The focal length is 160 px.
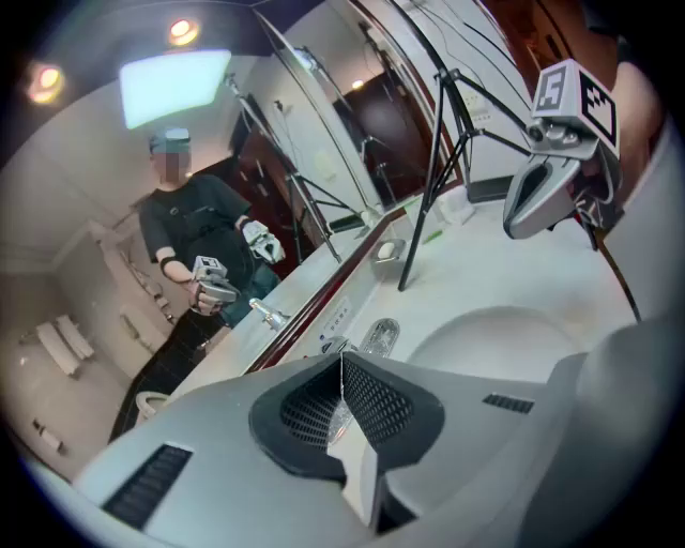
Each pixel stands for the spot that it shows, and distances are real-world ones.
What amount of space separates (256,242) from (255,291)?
1.120 feet

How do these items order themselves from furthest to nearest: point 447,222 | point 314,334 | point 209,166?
point 209,166 > point 447,222 > point 314,334

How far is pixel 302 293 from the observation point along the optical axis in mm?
612

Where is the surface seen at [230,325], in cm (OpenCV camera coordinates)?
(-54.5, 27.0, 69.1)

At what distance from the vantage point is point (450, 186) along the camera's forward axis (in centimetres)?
48.7

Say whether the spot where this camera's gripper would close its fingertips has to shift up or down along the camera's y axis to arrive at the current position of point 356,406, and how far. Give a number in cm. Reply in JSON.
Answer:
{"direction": "down", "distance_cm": 3.3}

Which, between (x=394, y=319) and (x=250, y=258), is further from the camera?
(x=250, y=258)

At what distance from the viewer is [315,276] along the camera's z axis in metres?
0.678

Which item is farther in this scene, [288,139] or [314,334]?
[288,139]

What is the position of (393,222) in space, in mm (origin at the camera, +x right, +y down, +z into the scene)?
(180, -169, 520)

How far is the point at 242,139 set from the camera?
118.0 centimetres

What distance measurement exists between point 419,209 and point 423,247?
130mm

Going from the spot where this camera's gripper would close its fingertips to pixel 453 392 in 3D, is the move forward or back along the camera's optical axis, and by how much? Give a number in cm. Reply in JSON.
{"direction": "back", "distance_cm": 5.7}

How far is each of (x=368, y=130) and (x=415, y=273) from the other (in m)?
0.690

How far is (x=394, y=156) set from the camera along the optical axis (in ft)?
2.082

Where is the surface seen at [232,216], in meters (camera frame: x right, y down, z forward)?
(-0.519, -0.267, 0.675)

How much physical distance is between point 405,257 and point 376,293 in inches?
6.74

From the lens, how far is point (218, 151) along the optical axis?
119.7 centimetres

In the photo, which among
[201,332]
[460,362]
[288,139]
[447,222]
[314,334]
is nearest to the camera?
[460,362]

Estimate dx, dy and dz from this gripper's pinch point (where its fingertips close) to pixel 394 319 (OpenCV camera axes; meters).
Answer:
(0.111, 0.051, 0.226)

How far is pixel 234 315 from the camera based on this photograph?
0.701 m

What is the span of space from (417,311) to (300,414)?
1.042 ft

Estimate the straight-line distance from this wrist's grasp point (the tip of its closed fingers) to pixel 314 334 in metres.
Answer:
0.217

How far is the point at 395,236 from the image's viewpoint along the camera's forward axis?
539 mm

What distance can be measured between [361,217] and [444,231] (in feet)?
1.503

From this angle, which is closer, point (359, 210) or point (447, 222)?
point (447, 222)

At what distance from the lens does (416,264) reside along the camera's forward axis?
1.461 ft
